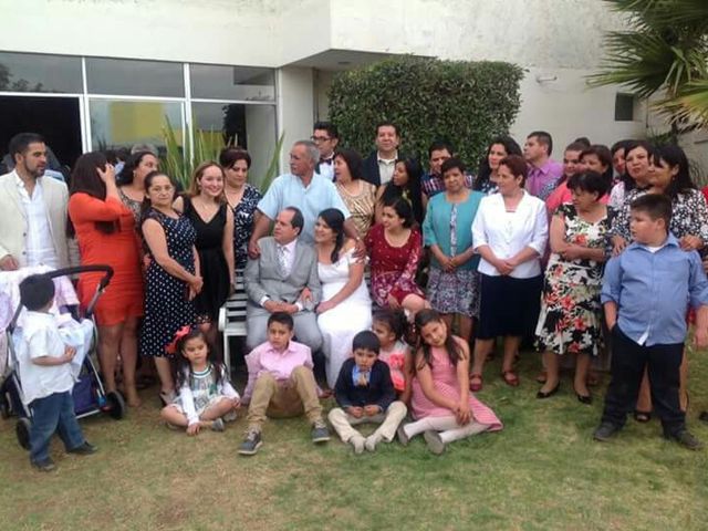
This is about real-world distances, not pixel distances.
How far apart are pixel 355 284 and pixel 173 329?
142 centimetres

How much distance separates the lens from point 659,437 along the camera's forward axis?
424 centimetres

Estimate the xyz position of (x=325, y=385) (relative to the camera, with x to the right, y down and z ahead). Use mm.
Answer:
(-220, 937, 5289)

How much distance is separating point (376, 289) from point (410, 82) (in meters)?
4.06

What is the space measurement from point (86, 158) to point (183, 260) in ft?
3.07

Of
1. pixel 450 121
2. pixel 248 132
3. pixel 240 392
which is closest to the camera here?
pixel 240 392

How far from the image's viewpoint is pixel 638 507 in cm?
342

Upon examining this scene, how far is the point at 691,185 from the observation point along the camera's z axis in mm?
4316

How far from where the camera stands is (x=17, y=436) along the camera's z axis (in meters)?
4.22

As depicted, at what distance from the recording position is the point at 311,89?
40.3 feet

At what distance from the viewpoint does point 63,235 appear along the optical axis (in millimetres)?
4855

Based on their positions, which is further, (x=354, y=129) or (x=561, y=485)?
(x=354, y=129)

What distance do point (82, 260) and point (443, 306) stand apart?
8.87 ft

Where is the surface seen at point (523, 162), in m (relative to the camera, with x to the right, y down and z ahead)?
(1.26, -0.76, 5.01)

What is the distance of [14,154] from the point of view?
181 inches

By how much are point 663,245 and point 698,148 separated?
849cm

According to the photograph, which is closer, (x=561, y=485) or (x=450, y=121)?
(x=561, y=485)

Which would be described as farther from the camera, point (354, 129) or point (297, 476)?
point (354, 129)

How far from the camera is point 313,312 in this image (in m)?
5.21

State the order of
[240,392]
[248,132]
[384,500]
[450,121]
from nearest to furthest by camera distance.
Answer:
[384,500], [240,392], [450,121], [248,132]

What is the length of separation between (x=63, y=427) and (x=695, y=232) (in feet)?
13.3

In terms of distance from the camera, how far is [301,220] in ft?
17.1

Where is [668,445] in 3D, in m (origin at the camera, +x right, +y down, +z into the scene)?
(1.92, 1.10, 4.13)
